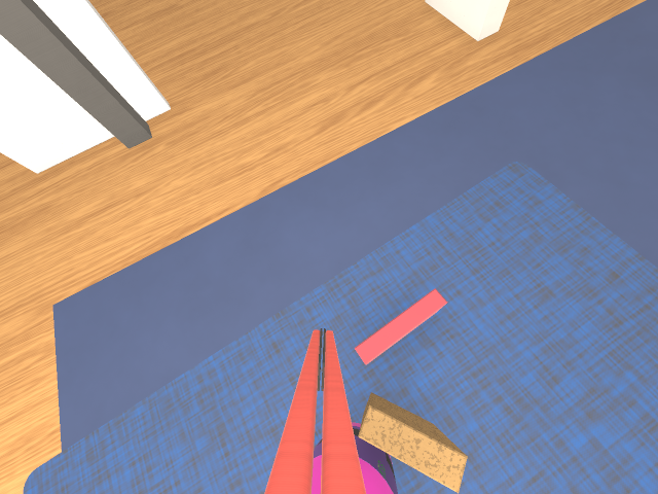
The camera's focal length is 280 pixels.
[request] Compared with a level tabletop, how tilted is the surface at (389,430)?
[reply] 0 degrees
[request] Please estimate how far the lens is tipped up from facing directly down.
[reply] 24 degrees
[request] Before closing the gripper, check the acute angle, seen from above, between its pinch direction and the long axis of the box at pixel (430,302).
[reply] 36 degrees
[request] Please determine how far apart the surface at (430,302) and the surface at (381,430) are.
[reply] 10.0 cm
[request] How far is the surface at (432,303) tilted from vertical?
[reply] 90 degrees
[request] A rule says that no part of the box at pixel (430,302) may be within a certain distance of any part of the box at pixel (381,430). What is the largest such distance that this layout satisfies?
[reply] 2.1 cm
